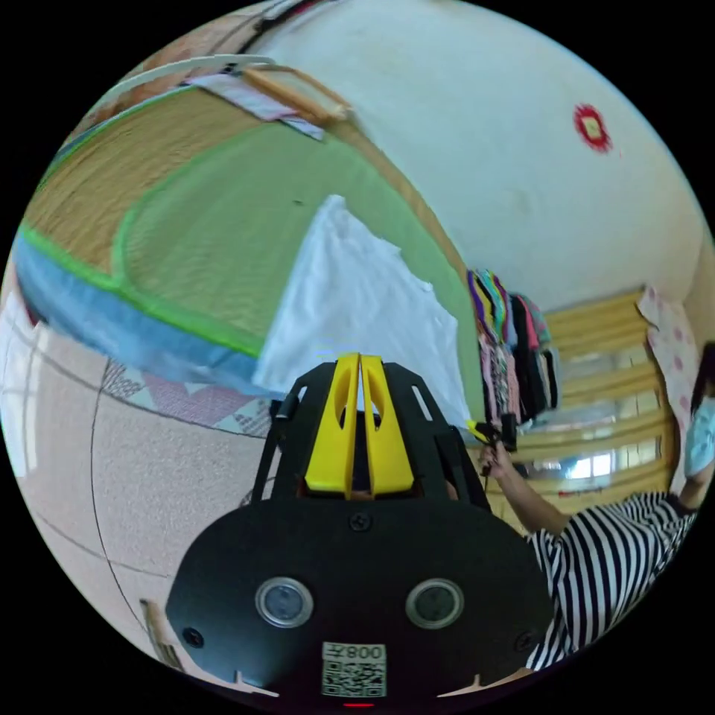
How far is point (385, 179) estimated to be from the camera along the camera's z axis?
65.4 centimetres

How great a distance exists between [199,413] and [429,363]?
83.0cm

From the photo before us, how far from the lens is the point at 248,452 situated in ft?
2.478

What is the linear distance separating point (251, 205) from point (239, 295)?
0.581 feet

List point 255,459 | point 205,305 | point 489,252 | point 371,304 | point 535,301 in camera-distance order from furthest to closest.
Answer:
1. point 535,301
2. point 489,252
3. point 255,459
4. point 371,304
5. point 205,305

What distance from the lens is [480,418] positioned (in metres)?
0.901

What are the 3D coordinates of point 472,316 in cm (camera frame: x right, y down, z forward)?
(65.4, -28.1, 110.6)

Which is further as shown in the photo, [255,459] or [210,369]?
[255,459]

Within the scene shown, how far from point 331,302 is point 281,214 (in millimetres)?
196

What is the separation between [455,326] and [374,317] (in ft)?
1.656

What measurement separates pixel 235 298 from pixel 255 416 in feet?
2.333

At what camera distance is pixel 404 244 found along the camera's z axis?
2.043 ft

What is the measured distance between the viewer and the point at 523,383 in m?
1.218

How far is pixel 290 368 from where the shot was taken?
26.6 cm

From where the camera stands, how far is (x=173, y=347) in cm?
19.4

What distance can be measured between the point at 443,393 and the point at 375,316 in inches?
11.80

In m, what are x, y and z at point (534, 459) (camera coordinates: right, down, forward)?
(1.501, 0.826, 1.317)

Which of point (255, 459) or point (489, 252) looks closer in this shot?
point (255, 459)

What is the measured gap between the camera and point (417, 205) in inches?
32.70

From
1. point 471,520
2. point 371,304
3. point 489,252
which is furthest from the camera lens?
point 489,252

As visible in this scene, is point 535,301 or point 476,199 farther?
point 535,301

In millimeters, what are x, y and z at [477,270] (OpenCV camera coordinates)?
(795, -634, 1212)

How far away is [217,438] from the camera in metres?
0.680
